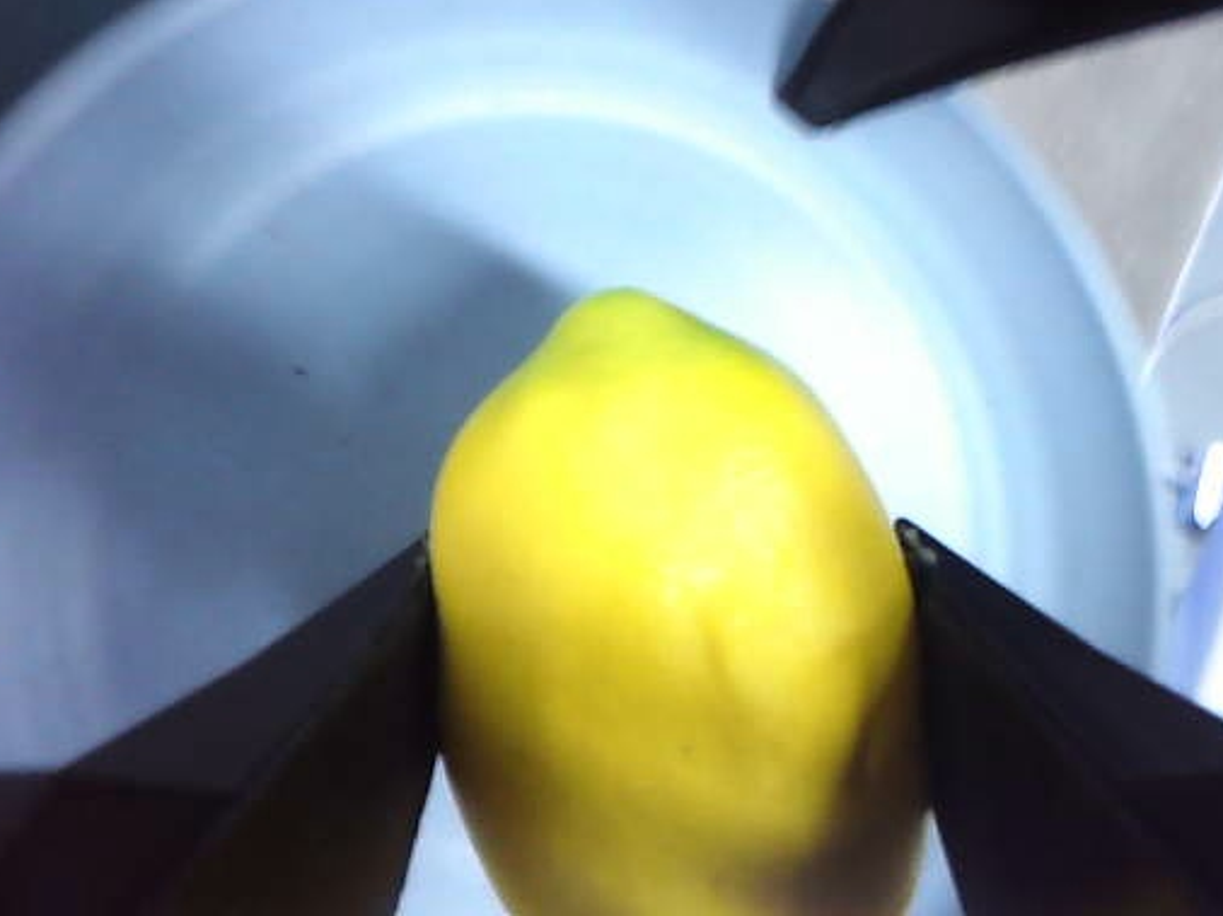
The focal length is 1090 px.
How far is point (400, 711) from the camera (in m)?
0.107
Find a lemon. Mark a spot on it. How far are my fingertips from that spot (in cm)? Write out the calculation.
Where the fingertips would meet: pixel (674, 558), depth ≈ 13.3 cm
Lemon: pixel (675, 603), depth ≈ 9.8 cm
Ahead = object depth - fingertip depth = 9.8 - 13.3 = -3.5 cm
Right of the fingertips ≈ 0.0 cm
Down from the fingertips ≈ -0.3 cm
Straight-line distance = √(ahead² + right² + down²) = √((-3.5)² + 0.0² + (-0.3)²) = 3.5 cm
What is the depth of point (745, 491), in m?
0.103
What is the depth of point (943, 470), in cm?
21.8
